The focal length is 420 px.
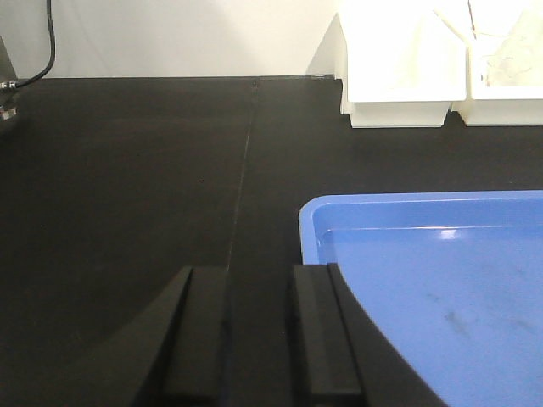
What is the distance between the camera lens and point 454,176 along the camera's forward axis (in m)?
0.506

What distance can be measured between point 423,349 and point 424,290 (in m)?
0.059

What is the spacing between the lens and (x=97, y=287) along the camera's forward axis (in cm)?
39.3

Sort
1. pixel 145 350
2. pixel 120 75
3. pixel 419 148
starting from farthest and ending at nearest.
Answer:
pixel 120 75 > pixel 419 148 > pixel 145 350

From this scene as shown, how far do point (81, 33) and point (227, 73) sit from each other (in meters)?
0.262

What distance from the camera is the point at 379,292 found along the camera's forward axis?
1.222 ft

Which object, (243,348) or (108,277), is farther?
(108,277)

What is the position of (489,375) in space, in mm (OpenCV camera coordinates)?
(166, 138, 309)

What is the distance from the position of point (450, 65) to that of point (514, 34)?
0.216 metres

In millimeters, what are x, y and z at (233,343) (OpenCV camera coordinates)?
(-22, 128, 342)

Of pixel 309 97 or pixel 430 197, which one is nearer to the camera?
pixel 430 197

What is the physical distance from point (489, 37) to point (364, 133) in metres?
0.303

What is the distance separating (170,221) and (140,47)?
42.7 cm

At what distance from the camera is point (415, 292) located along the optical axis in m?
0.370

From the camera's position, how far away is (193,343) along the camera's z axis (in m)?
0.082

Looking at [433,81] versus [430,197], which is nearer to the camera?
[430,197]

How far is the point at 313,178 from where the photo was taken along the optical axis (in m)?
0.516

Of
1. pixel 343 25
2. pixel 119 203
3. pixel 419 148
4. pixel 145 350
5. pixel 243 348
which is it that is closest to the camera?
pixel 145 350

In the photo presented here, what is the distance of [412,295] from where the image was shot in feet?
1.210

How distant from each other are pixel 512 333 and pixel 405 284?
86 millimetres

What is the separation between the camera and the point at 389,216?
17.00 inches

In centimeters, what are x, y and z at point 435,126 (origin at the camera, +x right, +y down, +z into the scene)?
(25.0, -8.6, 60.6)

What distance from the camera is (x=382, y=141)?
1.902 ft
